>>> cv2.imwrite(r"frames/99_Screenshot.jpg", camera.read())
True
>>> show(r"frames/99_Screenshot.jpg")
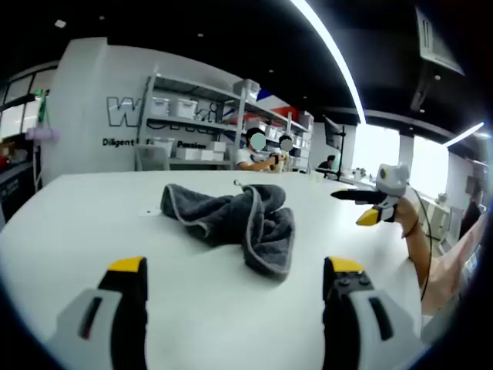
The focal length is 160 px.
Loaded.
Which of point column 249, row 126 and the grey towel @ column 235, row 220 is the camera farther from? It's point column 249, row 126.
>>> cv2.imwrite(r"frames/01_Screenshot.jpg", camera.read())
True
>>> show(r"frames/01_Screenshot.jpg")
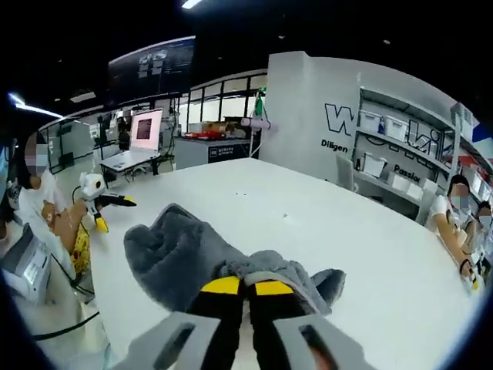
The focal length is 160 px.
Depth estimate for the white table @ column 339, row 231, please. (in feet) Close to 1.6 ft.
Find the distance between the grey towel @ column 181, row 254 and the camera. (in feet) It's roughly 1.1 ft from the lens.
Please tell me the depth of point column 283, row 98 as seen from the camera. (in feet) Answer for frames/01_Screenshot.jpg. It's 7.7 ft away.
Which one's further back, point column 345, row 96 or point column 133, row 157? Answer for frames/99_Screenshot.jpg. Point column 345, row 96 is deeper.
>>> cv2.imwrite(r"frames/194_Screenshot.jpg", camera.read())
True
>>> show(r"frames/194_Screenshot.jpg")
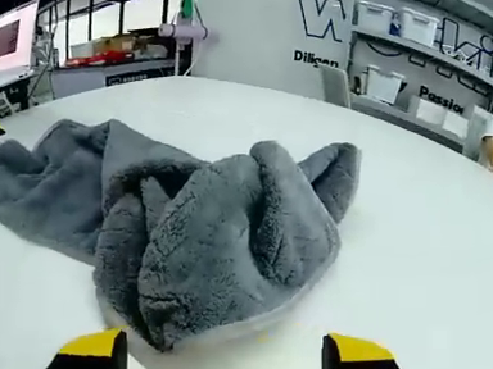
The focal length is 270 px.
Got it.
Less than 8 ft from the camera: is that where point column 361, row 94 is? Yep
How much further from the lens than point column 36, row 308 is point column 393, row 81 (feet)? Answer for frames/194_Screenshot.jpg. 5.4 ft.
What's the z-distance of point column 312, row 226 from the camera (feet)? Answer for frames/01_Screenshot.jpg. It's 1.6 ft away.
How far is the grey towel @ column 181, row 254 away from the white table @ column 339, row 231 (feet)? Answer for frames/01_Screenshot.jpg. Approximately 1.6 ft.
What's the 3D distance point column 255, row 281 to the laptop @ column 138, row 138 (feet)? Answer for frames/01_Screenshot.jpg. Straight line: 3.3 ft.
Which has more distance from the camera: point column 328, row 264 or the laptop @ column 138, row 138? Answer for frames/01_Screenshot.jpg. The laptop @ column 138, row 138 lies farther out.
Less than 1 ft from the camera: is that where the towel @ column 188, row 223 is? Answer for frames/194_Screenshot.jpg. Yep
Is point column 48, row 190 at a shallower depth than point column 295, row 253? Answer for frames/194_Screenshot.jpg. Nope
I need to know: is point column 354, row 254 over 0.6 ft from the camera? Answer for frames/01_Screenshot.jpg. Yep
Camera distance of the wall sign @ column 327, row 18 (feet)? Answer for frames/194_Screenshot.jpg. About 7.1 ft.
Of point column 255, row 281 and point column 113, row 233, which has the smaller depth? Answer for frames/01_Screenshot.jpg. Point column 255, row 281 is closest.
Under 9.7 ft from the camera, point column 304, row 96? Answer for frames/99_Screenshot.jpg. Nope
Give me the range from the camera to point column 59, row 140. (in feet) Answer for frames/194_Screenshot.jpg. The camera is 1.1 ft from point column 59, row 140.
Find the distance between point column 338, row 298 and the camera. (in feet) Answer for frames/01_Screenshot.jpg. The camera is 0.8 ft from point column 338, row 298.
